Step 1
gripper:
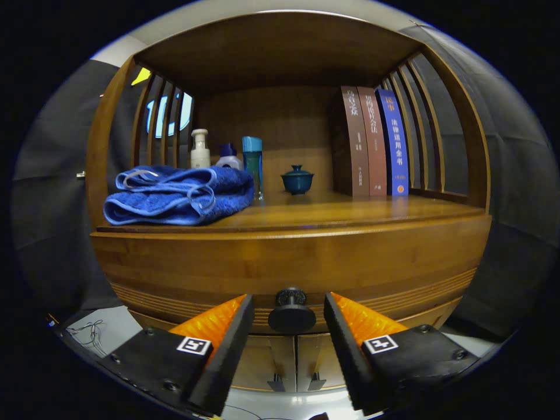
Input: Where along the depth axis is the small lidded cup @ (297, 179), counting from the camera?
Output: 37.3 cm
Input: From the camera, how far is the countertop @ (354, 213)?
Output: 17.8 cm
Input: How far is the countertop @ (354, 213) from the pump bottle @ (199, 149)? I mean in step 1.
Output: 33.7 cm
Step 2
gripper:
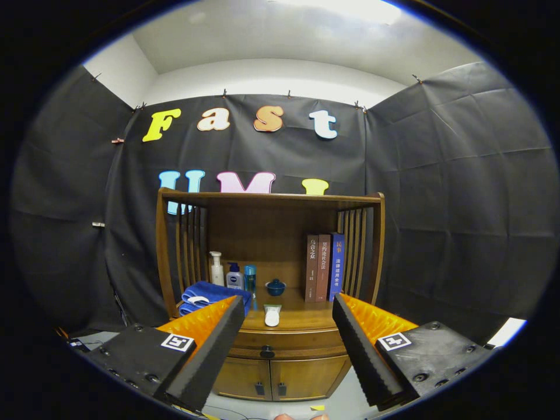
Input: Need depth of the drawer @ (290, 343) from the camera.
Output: 36.8 cm
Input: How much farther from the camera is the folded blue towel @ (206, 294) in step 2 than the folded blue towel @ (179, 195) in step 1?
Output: 28.9 cm
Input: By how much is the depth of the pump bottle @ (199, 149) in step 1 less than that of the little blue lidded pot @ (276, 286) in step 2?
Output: 25.2 cm
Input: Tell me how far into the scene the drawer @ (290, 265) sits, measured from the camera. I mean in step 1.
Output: 13.8 cm
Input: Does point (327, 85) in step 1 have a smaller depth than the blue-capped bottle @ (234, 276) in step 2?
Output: yes
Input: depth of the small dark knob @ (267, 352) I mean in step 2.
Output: 35.1 cm
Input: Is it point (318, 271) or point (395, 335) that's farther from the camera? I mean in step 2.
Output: point (318, 271)
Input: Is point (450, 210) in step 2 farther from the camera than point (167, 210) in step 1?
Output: yes
